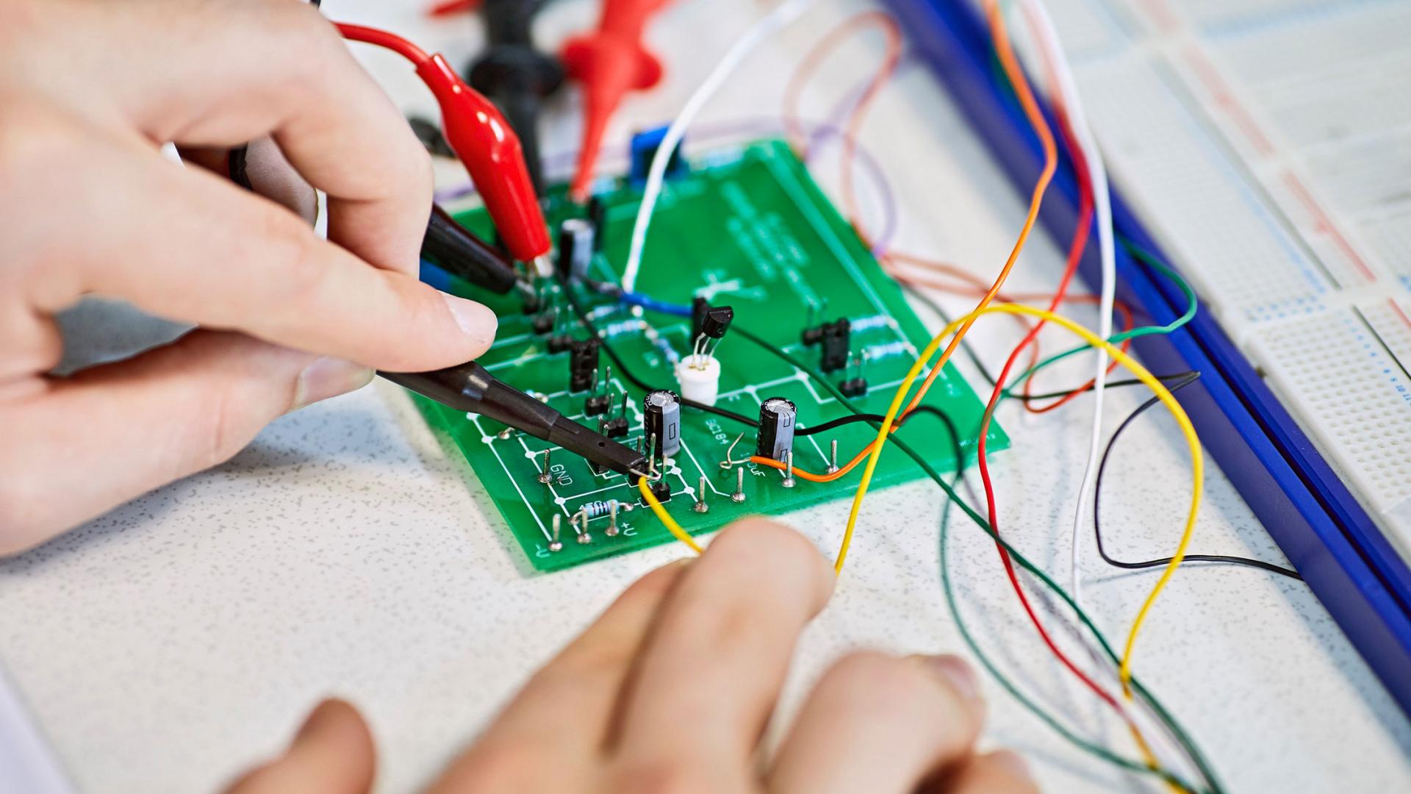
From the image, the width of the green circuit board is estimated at 8 centimeters.
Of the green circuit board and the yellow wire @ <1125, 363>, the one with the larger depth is the green circuit board.
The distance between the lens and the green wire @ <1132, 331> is 33 centimeters.
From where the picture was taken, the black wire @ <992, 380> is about 33 centimeters away.
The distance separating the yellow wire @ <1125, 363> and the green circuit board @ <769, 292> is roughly 7 centimeters.
